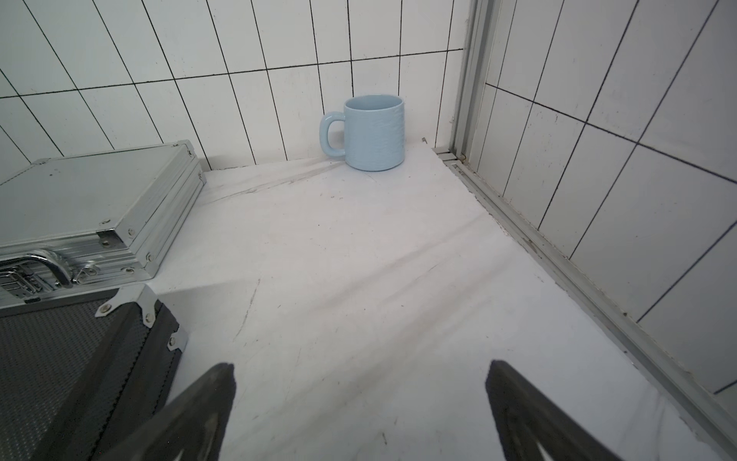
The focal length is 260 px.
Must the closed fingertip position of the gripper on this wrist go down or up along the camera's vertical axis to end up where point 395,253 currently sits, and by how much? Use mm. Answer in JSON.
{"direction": "up", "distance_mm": 27}

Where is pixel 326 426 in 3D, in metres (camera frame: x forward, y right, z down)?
(0.164, -0.022, 0.116)

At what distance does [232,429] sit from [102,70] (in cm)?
47.3

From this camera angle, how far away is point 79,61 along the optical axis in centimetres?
35.1

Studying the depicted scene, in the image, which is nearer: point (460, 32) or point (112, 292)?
point (112, 292)

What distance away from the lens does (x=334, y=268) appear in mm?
267

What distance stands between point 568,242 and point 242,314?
36.7cm

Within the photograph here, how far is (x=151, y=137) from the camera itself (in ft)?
1.36

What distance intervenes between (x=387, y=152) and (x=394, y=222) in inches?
4.96

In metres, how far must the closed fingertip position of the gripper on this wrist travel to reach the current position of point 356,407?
0.10

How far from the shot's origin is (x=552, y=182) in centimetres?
32.0

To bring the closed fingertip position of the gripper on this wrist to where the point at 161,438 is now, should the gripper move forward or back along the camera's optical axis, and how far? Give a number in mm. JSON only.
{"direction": "back", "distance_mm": 34}

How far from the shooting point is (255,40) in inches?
14.33

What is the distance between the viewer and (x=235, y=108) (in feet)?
1.33

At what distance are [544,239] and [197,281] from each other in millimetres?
415

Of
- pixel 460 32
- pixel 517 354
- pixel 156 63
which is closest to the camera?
pixel 517 354

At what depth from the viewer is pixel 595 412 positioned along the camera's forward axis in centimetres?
16.4

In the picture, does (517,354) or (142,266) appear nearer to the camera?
(517,354)

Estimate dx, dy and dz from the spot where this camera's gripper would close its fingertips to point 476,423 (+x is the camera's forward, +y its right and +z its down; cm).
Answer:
(6.6, 7.3, 6.3)

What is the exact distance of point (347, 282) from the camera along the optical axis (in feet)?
0.83

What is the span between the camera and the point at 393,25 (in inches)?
14.97

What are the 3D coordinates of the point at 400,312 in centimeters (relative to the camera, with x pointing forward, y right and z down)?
(22.4, 3.5, 6.7)

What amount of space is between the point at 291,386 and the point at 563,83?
392mm

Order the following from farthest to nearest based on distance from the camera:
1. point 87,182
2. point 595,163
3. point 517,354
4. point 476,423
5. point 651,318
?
point 87,182 > point 595,163 > point 651,318 > point 517,354 > point 476,423

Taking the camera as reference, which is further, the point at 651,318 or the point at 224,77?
the point at 224,77

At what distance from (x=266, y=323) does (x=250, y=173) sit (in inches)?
11.59

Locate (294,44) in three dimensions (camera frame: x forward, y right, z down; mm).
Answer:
(372, -95, -250)
